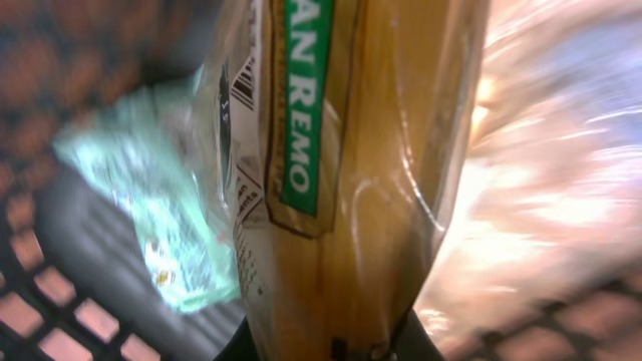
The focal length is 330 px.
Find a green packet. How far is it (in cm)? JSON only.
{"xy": [134, 158], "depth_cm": 16.5}
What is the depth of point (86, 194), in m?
0.204
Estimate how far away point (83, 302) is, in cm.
20.7
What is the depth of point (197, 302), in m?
0.199
